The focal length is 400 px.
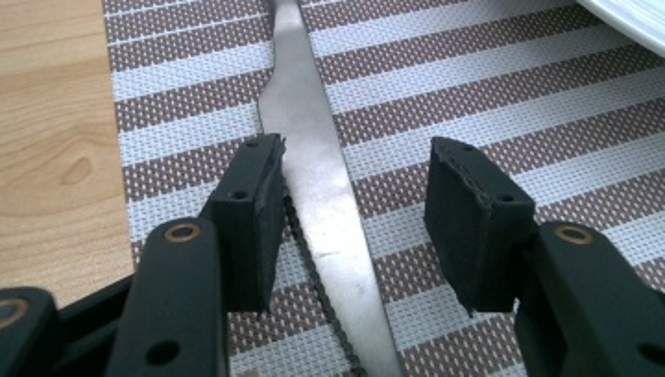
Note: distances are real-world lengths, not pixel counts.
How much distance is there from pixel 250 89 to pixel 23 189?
6.9 centimetres

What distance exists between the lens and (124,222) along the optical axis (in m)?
0.106

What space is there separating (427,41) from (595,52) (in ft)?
0.198

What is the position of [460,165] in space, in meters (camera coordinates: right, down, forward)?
(0.027, -0.005, 0.085)

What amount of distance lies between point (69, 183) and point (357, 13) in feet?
0.349

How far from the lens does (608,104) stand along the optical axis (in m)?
0.131

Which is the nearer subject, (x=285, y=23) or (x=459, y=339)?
(x=459, y=339)

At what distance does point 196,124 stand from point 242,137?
15 millimetres

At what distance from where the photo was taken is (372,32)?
0.137 m

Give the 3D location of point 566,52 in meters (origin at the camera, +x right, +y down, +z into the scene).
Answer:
(0.082, -0.048, 0.139)

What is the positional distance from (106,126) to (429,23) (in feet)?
0.367

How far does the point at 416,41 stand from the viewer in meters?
0.136

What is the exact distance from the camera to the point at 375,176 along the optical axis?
11.5 centimetres

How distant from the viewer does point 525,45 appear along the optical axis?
139mm

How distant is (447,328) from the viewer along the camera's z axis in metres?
0.100

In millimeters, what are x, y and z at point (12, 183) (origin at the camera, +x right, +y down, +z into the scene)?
(-88, -1, 108)

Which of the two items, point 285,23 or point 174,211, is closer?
point 174,211

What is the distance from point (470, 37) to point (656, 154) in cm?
6.9

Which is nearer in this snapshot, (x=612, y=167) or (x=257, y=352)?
(x=257, y=352)

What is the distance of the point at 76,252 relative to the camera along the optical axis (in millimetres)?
102

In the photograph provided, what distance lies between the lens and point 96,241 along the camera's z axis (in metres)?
0.104
